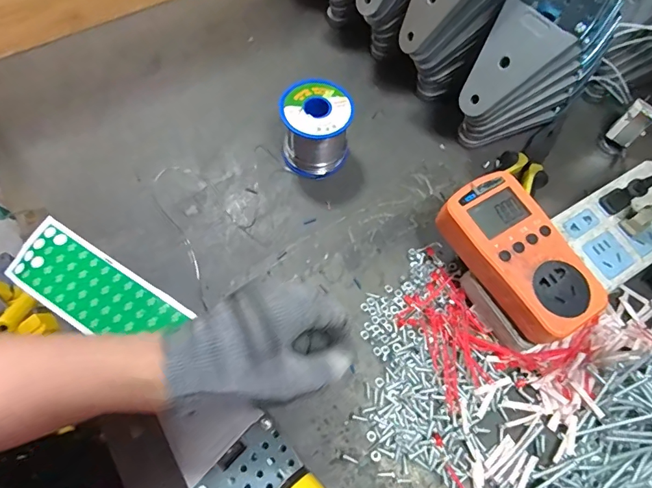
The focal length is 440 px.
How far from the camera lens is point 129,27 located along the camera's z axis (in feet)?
1.703

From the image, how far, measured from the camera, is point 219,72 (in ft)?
1.593

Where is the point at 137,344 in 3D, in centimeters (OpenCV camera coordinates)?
(-11.8, 6.3, 27.5)

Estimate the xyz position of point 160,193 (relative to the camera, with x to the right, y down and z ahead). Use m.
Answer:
(-0.159, -0.049, 0.421)

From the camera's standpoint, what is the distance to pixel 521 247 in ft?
1.069

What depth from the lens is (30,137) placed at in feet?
1.478

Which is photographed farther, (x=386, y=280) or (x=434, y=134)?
(x=434, y=134)

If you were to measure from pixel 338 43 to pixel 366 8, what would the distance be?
0.259 ft

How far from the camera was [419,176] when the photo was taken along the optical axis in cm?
44.1

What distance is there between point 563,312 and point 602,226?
0.390ft

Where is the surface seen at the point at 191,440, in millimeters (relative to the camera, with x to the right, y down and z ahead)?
(-94, 138, 308)

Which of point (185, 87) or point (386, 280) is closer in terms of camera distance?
point (386, 280)

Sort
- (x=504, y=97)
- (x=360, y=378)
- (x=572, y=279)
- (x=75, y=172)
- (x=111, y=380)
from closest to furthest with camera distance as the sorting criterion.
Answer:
(x=111, y=380) < (x=572, y=279) < (x=360, y=378) < (x=504, y=97) < (x=75, y=172)

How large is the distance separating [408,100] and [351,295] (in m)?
0.239

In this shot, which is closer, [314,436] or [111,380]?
[111,380]

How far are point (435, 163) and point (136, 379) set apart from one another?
1.099 feet

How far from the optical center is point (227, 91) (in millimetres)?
475

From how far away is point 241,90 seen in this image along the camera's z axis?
0.479 metres

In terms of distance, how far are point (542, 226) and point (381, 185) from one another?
0.510 feet

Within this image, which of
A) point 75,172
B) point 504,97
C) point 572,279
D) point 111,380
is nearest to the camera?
point 111,380

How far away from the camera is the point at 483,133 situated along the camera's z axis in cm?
43.8

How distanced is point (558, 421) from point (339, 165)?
28.8cm

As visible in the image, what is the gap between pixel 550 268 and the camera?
1.058 ft
